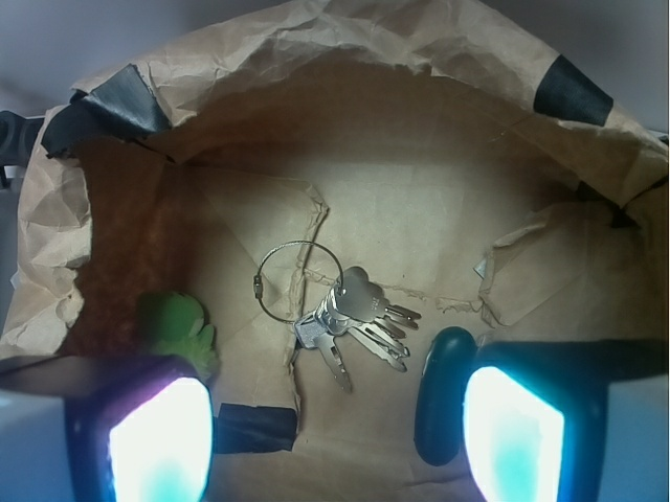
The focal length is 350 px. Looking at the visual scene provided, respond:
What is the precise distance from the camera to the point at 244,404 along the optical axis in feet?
0.676

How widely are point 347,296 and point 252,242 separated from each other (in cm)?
6.6

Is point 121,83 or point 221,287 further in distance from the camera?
point 221,287

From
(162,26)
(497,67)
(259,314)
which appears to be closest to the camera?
(497,67)

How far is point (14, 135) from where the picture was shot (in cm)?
21.9

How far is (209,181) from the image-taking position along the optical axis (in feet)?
0.701

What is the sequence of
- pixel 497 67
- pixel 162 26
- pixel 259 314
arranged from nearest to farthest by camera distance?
pixel 497 67, pixel 162 26, pixel 259 314

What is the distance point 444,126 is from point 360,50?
0.084 m

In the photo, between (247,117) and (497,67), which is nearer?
(497,67)

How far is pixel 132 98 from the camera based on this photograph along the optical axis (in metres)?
0.108

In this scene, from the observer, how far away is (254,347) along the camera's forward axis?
0.207m

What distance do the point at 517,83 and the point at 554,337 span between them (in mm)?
146

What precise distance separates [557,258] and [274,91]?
0.562 ft

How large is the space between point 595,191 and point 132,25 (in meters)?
0.254

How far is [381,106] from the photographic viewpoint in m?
0.174

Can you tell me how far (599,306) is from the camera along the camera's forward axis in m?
0.174

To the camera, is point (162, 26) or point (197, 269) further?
point (197, 269)

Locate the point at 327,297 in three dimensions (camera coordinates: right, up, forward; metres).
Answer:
(0.005, -0.024, 0.202)

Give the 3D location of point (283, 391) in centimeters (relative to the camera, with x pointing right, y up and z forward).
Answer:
(-2.1, -8.0, 20.3)

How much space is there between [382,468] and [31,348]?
181 millimetres

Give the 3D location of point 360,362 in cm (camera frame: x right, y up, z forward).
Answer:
(2.4, -6.1, 19.9)

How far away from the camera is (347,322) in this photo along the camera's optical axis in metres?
0.199

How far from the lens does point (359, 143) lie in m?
0.198
